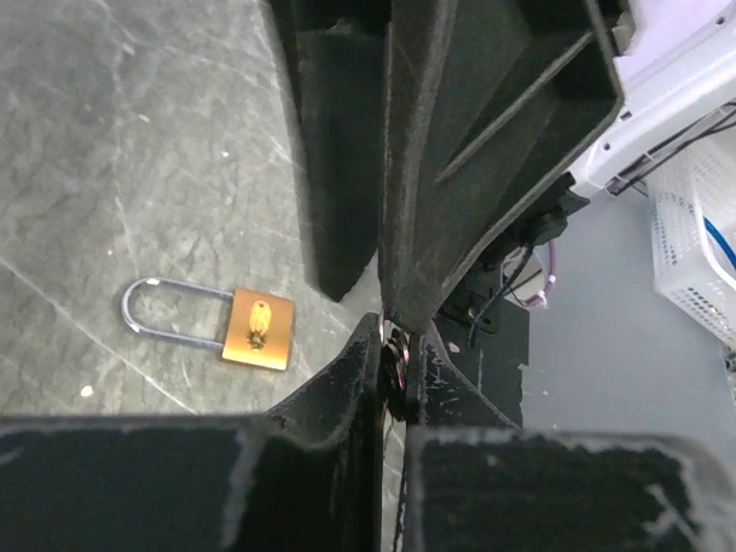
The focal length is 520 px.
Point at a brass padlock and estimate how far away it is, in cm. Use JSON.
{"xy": [260, 329], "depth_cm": 37.8}
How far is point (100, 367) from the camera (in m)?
0.325
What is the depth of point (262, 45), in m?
0.543
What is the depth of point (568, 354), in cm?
56.8
